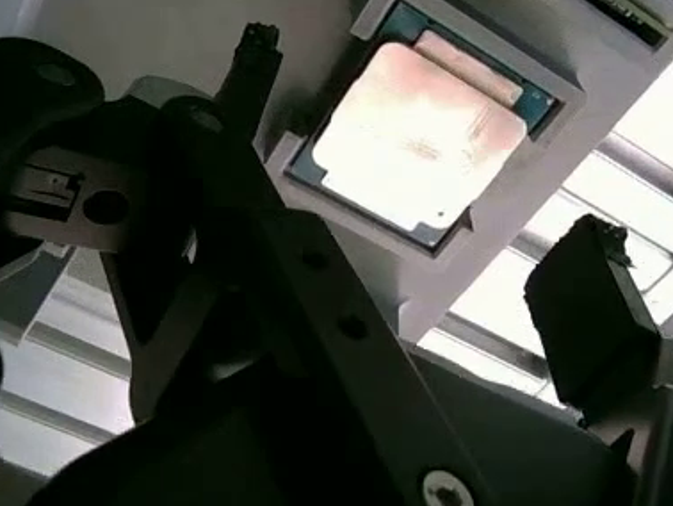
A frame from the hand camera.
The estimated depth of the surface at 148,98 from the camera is 11.1 cm.
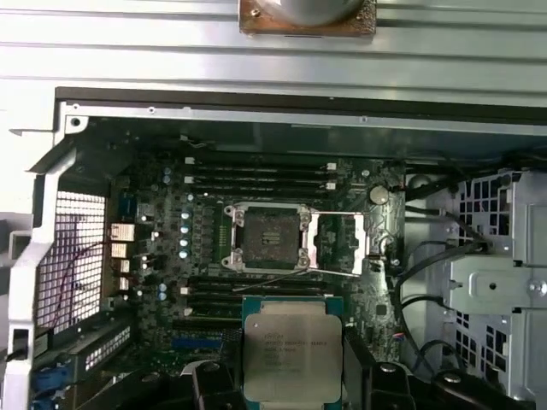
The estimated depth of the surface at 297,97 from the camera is 21.9 cm.
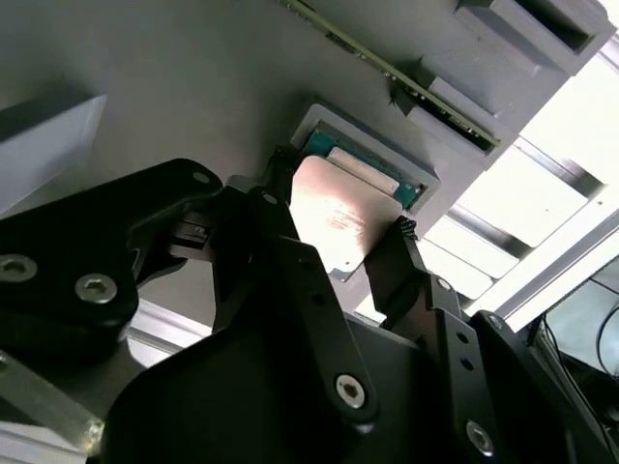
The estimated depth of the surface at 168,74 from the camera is 13.9 cm.
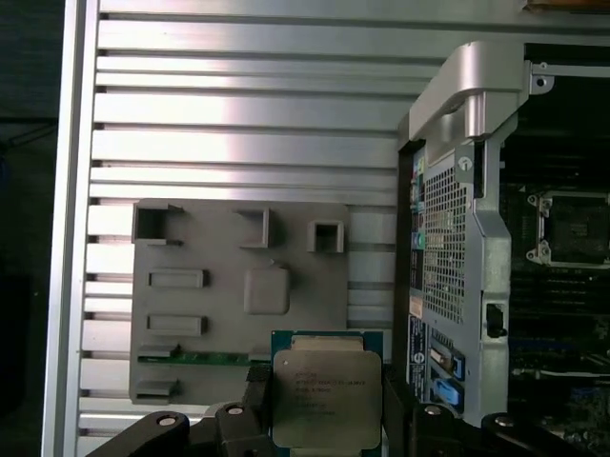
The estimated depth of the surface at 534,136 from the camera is 37.2 cm.
